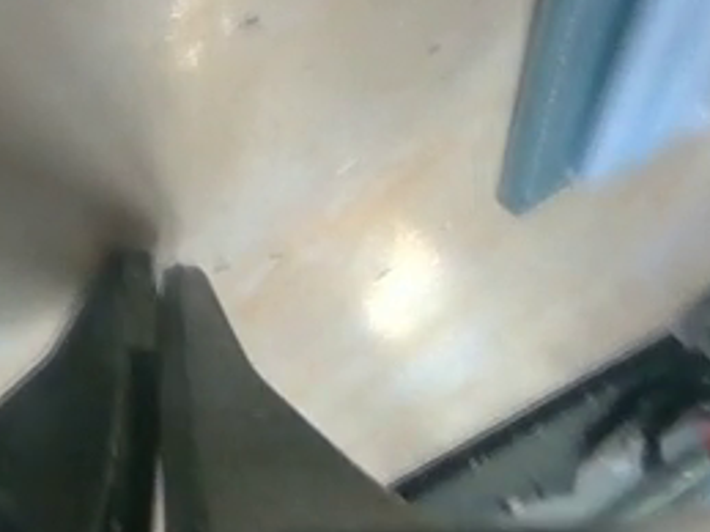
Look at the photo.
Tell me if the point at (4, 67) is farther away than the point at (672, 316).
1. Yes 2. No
2
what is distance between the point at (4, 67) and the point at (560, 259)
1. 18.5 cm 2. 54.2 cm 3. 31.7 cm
1
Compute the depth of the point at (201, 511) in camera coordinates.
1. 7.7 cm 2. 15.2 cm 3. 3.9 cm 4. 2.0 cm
1
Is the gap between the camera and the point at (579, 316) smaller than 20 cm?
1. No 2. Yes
1
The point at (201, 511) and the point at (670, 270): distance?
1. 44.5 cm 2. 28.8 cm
2
